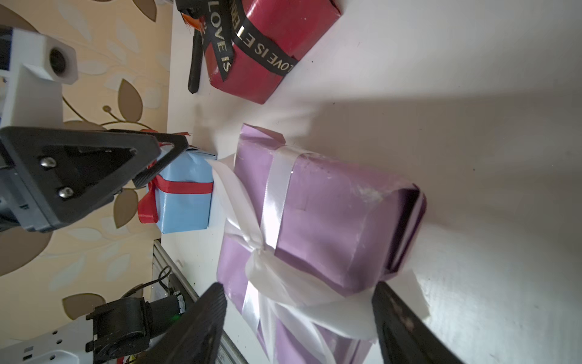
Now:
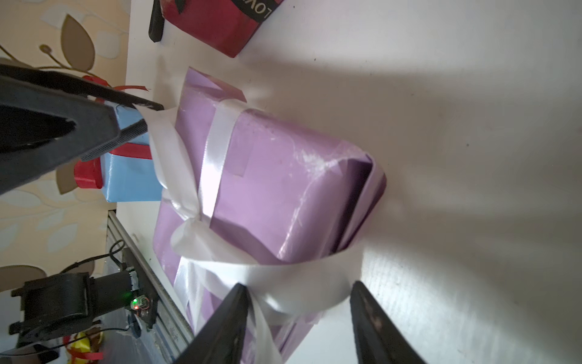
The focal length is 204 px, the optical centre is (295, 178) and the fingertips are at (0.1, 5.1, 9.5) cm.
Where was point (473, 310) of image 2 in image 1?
[499, 316]
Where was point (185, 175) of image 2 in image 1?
[249, 212]
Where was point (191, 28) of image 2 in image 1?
[231, 89]
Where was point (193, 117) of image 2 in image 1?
[251, 163]
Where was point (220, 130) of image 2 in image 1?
[279, 173]
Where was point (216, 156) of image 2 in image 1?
[277, 195]
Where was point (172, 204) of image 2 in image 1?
[241, 238]
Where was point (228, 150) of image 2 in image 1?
[288, 189]
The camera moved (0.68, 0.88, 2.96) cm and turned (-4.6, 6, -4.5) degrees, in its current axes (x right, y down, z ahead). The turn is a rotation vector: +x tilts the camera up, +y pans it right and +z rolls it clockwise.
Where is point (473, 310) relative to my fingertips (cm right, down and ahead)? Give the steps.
In image 1: (499, 316)
Lens distortion: small
Without the rotation = (499, 316) rotated by (4.6, -6, 4.5) degrees = (443, 295)
Disparity in x = 443 − 473 = -30 px
Pixels from centre = 443 − 295 = 148 px
Depth = (focal length × move right − pixels from centre × move ahead) ÷ disparity = (204 × 0.68 − 148 × 2.96) ÷ (-30) = (138.72 − 438.08) ÷ (-30) = -299.36 ÷ (-30) = 10.0 cm
Right of the camera ≈ 8.7 cm
Down from the camera ≈ 6.1 cm
Offset = (right, down, depth) − fingertips = (8.7, 6.1, 10.0) − (0.1, 5.1, 9.5) = (8.6, 1.0, 0.5) cm
If I closed now, would that point be between the fingertips? no
